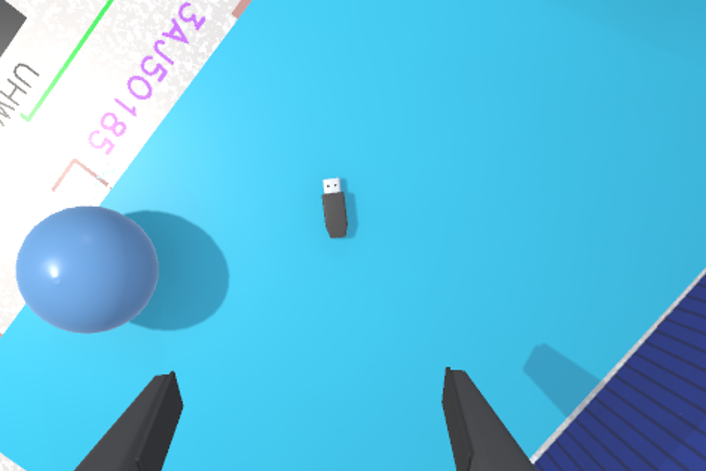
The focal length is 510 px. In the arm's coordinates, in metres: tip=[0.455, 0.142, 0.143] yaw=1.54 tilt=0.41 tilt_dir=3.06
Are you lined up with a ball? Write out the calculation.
Ball: at (86, 269)
Where the gripper would land: (324, 285)
Gap right in the image ≈ -0.093 m
Gap up in the image ≈ 0.019 m
Image right, in the arm's axes = (cos(yaw), sin(yaw)) = (cos(1.54), sin(1.54)) = (0.031, 1.000)
Image up, in the arm's axes = (-sin(yaw), cos(yaw)) = (-1.000, 0.031)
Move = gap right × image right + gap up × image up = -0.093 × (0.031, 1.000) + 0.019 × (-1.000, 0.031) = (-0.022, -0.092) m
Goal = tip + move = (0.455, 0.142) + (-0.022, -0.092) = (0.433, 0.050) m
Distance to move = √((-0.022)² + (-0.092)²) = 0.095 m
Lined up (within 0.02 m)? 0.095 ≥ 0.02, so no
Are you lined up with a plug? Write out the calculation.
Plug: at (335, 208)
Where the gripper would land: (324, 285)
Gap right in the image ≈ 0.006 m
Gap up in the image ≈ 0.039 m
Image right, in the arm's axes = (cos(yaw), sin(yaw)) = (cos(1.54), sin(1.54)) = (0.031, 1.000)
Image up, in the arm's axes = (-sin(yaw), cos(yaw)) = (-1.000, 0.031)
Move = gap right × image right + gap up × image up = 0.006 × (0.031, 1.000) + 0.039 × (-1.000, 0.031) = (-0.039, 0.007) m
Goal = tip + move = (0.455, 0.142) + (-0.039, 0.007) = (0.416, 0.149) m
Distance to move = √((-0.039)² + 0.007²) = 0.040 m
Lined up (within 0.02 m)? 0.040 ≥ 0.02, so no
